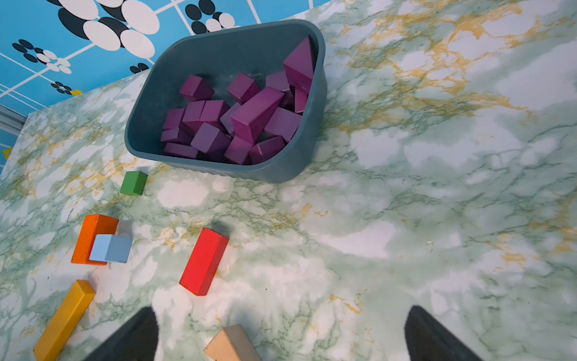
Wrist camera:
Say the depth of the spot at pixel x=456, y=278. [mm] Number only.
205
What is the true 3D distance from the spot at pixel x=202, y=221 to the spot at pixel x=451, y=213? [mm] Number only.
250
The spot at pixel x=202, y=221 is how far from the camera? [mm] Number only.
300
Can you tell how far the spot at pixel x=41, y=246 is from the camera? [mm] Number only.
389
Which one is closer up, the spot at pixel x=77, y=60 or the spot at pixel x=318, y=138?
spot at pixel x=318, y=138
From where the camera stands, is the spot at pixel x=7, y=63 or the spot at pixel x=451, y=213 closer?
spot at pixel x=451, y=213
